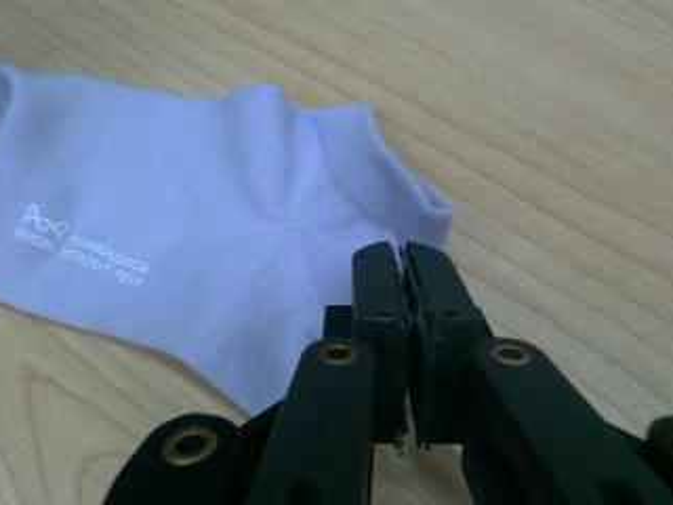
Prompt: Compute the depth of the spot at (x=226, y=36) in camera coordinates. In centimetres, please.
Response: 17.6

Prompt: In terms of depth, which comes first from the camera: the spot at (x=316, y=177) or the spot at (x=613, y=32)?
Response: spot at (x=316, y=177)

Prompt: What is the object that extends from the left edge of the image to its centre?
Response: A light purple sock

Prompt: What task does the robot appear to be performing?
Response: Manipulating a sock

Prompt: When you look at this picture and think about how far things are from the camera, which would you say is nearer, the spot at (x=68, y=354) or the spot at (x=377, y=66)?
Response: spot at (x=68, y=354)

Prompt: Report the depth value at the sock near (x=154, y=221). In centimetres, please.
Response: 13.2

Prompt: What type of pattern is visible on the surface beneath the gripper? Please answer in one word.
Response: Woodgrain

